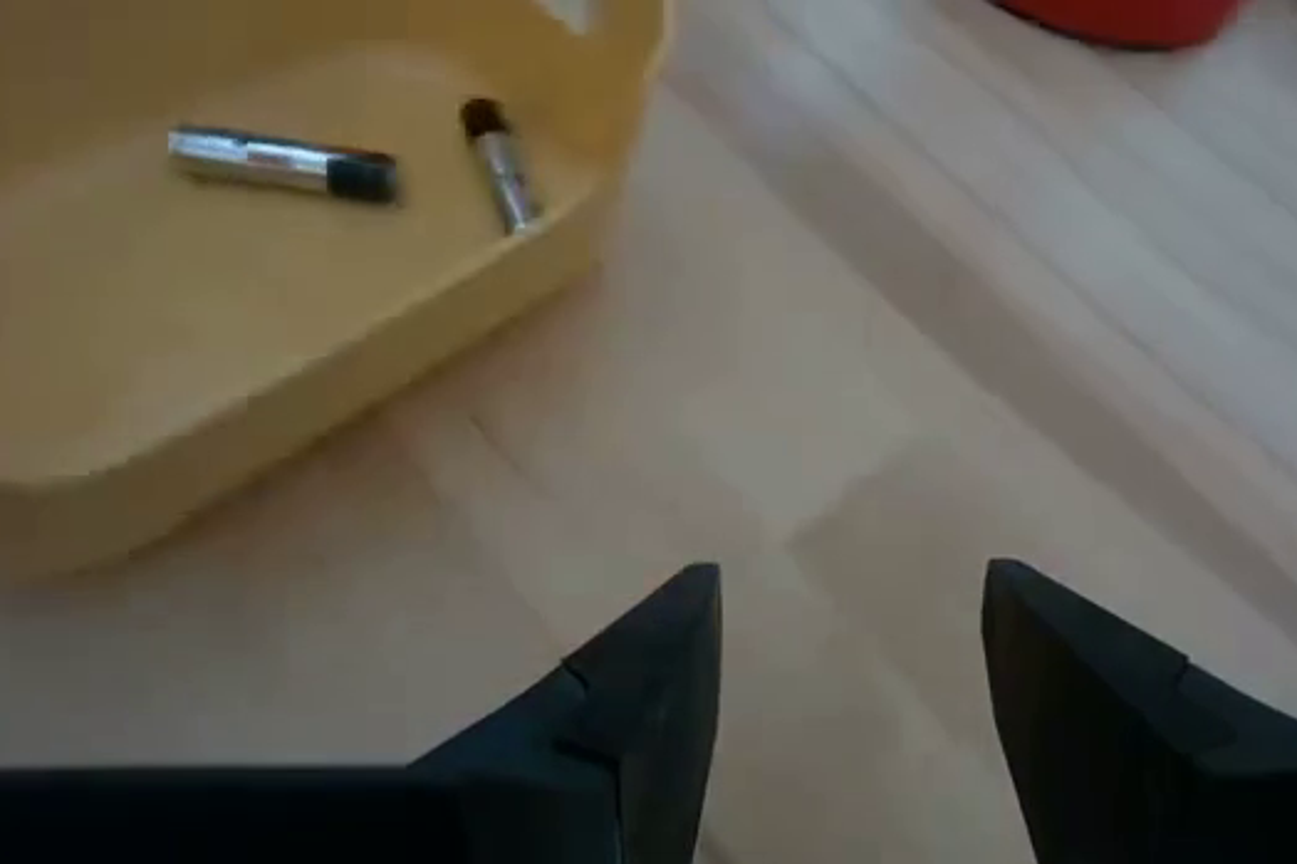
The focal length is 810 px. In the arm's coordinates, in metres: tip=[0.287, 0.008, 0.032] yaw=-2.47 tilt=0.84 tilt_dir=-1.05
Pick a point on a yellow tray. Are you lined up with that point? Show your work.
Yellow tray: pixel (246, 325)
Spot straight below the gripper: (781, 664)
Gap right in the picture ≈ -0.109 m
Gap up in the picture ≈ 0.059 m
Picture right, in the arm's axes = (cos(yaw), sin(yaw)) = (cos(-2.47), sin(-2.47)) = (-0.783, -0.622)
Picture up, in the arm's axes = (-sin(yaw), cos(yaw)) = (0.622, -0.783)
Move = gap right · picture right + gap up · picture up = -0.109 · (-0.783, -0.622) + 0.059 · (0.622, -0.783) = (0.122, 0.022) m
Goal = tip + move = (0.287, 0.008) + (0.122, 0.022) = (0.409, 0.030) m
Distance to move = √(0.122² + 0.022²) = 0.124 m
Lined up (within 0.02 m)? 0.124 ≥ 0.02, so no
